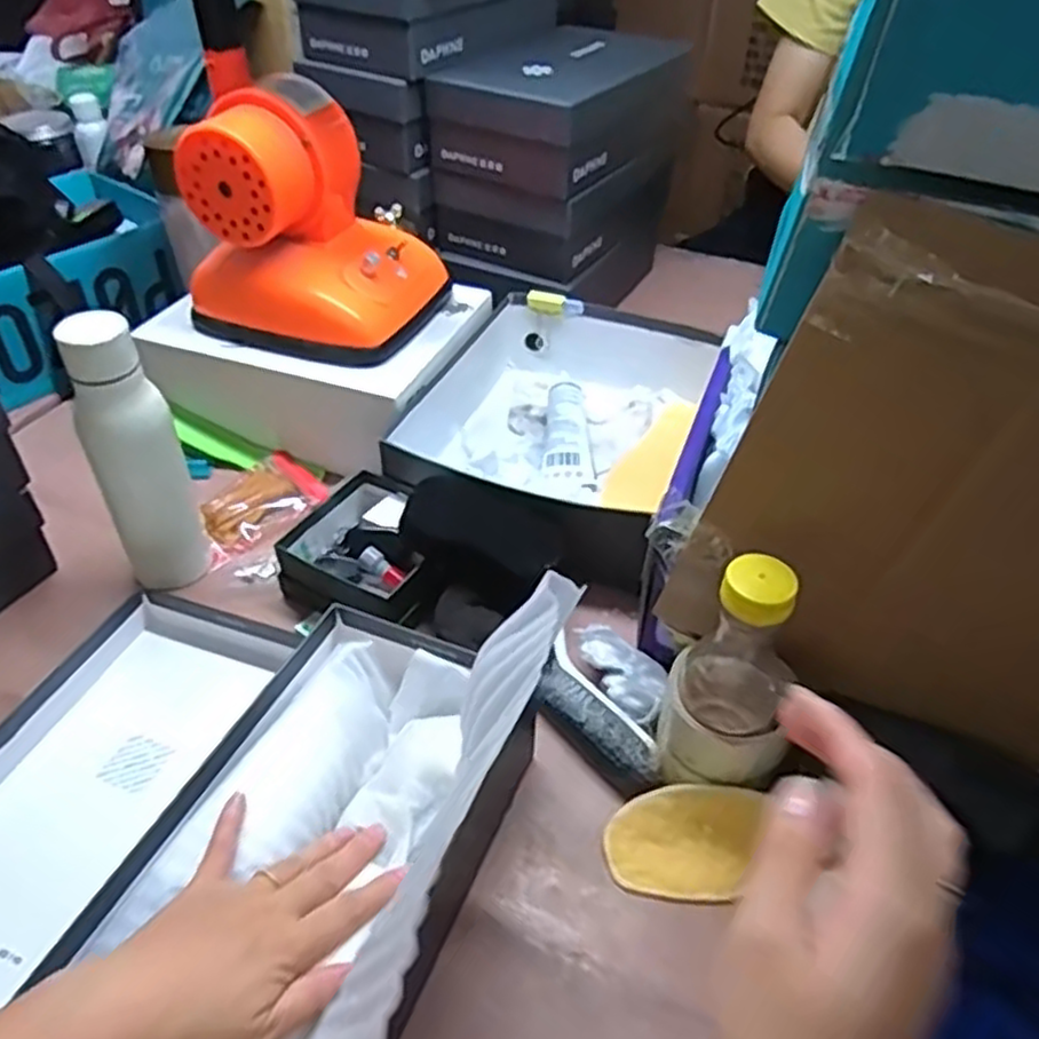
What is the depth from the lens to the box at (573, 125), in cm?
94.8
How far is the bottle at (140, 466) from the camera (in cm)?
63.2
